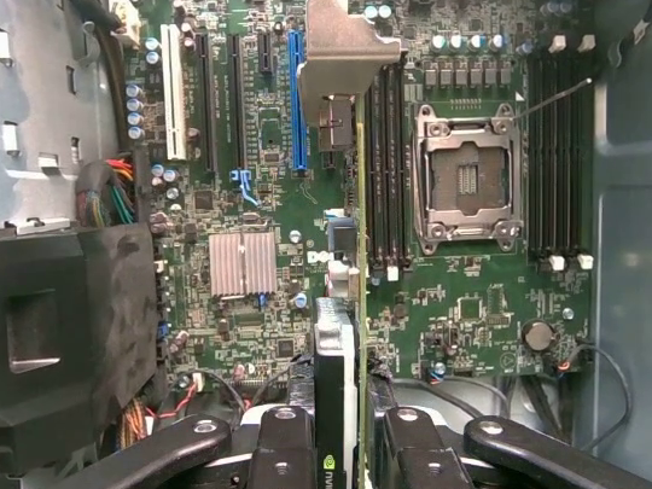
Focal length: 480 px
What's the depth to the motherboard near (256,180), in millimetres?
Somewhere near 323 millimetres.
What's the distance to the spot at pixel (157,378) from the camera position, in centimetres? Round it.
The camera is 32 centimetres from the spot at pixel (157,378).
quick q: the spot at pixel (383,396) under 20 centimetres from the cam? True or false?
true
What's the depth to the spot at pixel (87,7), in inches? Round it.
Its depth is about 10 inches.
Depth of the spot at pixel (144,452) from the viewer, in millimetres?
Estimated at 88 millimetres.
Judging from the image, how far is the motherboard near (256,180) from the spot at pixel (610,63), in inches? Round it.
I get 10 inches.
